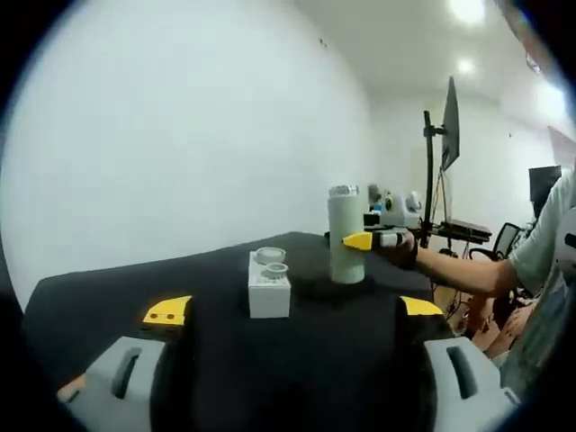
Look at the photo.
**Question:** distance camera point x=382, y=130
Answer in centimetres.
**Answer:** 218.2 cm

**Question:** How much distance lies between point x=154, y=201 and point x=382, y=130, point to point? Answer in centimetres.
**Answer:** 262.3 cm

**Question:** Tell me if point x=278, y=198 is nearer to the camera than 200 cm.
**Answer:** Yes

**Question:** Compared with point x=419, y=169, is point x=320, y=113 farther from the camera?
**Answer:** No

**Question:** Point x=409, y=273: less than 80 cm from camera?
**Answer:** Yes

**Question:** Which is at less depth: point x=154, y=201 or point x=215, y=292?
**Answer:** Point x=215, y=292

